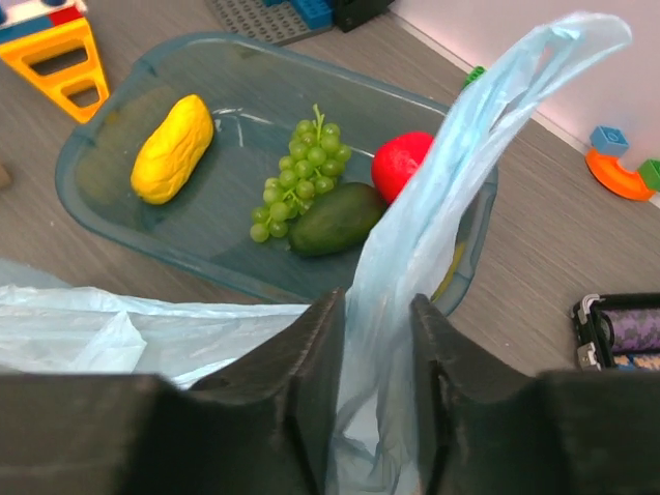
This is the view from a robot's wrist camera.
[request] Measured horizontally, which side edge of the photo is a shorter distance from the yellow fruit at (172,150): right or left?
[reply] left
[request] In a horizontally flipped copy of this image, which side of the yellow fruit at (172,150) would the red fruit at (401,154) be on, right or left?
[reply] left
